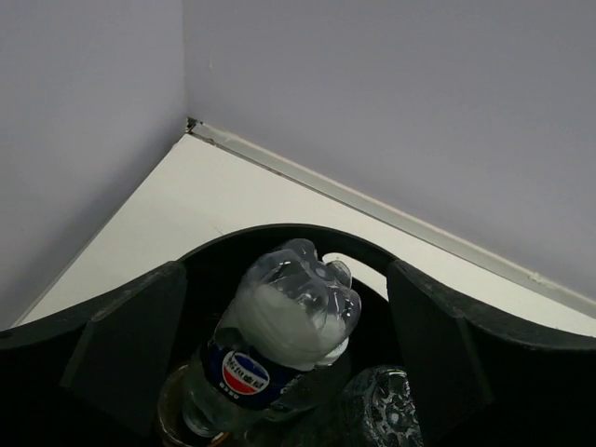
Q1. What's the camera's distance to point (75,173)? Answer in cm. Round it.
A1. 40 cm.

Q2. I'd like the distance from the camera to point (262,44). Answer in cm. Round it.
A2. 46 cm.

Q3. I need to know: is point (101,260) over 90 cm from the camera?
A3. No.

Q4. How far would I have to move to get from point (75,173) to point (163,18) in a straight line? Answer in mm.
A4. 212 mm.

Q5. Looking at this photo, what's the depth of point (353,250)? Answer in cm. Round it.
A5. 22 cm.

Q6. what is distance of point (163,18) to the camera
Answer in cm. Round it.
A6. 43 cm.

